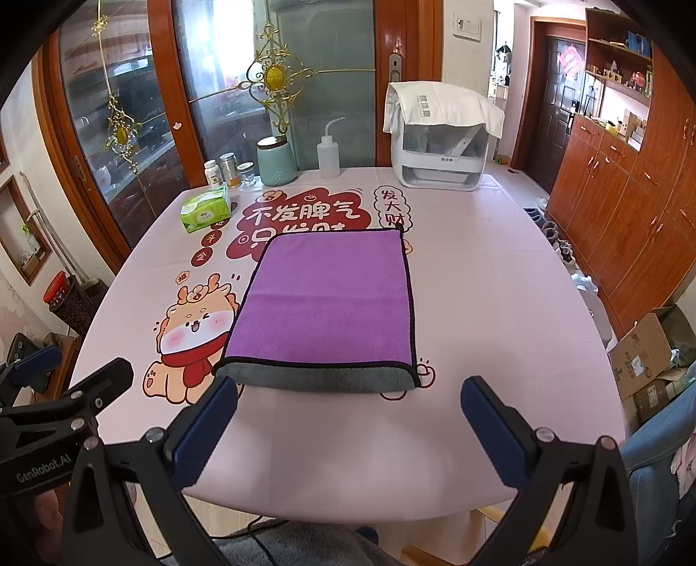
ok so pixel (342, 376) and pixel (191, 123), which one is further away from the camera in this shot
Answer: pixel (191, 123)
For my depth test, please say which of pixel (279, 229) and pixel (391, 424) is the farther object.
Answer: pixel (279, 229)
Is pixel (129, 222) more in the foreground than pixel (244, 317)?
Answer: nope
